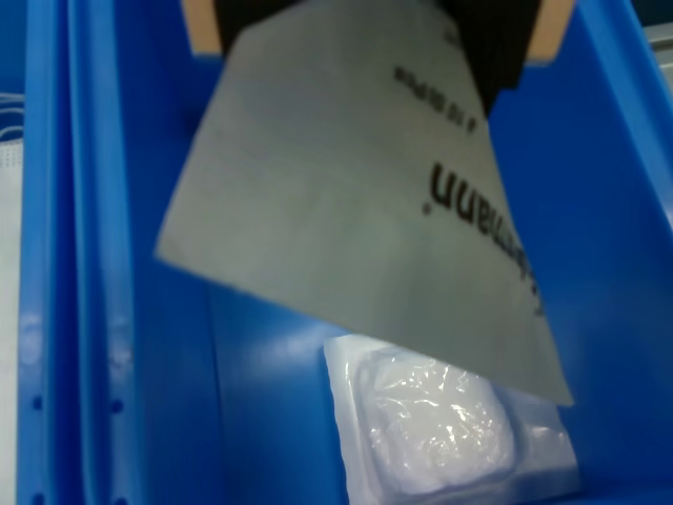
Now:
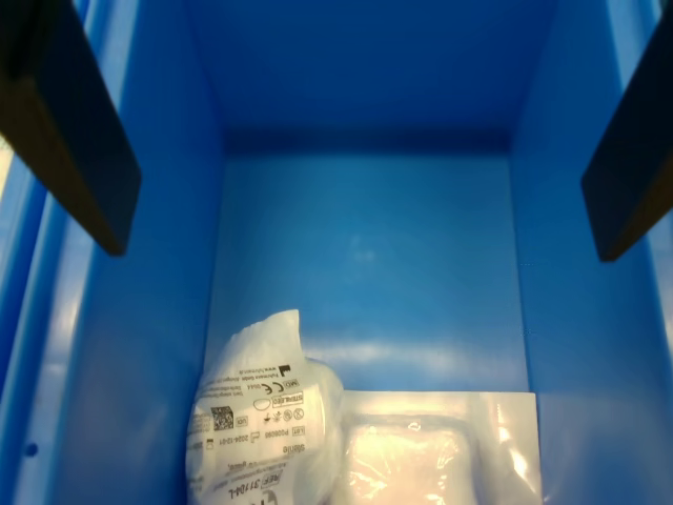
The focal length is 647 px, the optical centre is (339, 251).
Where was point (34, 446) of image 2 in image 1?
[118, 404]
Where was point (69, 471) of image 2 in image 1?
[151, 423]
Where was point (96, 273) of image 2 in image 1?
[131, 239]
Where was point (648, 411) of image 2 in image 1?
[647, 271]
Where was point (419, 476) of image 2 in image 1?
[445, 388]
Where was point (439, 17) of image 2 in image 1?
out of view
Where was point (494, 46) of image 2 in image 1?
out of view
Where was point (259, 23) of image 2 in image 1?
out of view
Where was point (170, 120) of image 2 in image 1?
[148, 98]
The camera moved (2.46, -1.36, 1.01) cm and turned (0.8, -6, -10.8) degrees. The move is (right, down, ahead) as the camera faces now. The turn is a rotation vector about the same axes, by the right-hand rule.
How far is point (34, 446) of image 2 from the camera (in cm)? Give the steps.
Match in image 1: (118, 404)
Lens distortion: small
Without the rotation = (118, 404) rotated by (-0.8, 6, 10.8) degrees = (166, 372)
Disparity in x = 166 - 34 = 132 px
Pixels from centre = 166 - 339 = -173 px
Depth = (focal length × move right - pixels from centre × move ahead) / disparity = (647 × 2.46 - (-173) × 1.01) / 132 = (1591.62 - (-174.73)) / 132 = 1766.35 / 132 = 13.4 cm
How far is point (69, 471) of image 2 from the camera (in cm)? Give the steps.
Match in image 1: (151, 423)
Lens distortion: small
Without the rotation = (151, 423) rotated by (-0.8, 6, 10.8) degrees = (193, 397)
Disparity in x = 193 - 69 = 124 px
Pixels from centre = 193 - 339 = -146 px
Depth = (focal length × move right - pixels from centre × move ahead) / disparity = (647 × 2.46 - (-146) × 1.01) / 124 = (1591.62 - (-147.46)) / 124 = 1739.08 / 124 = 14.0 cm
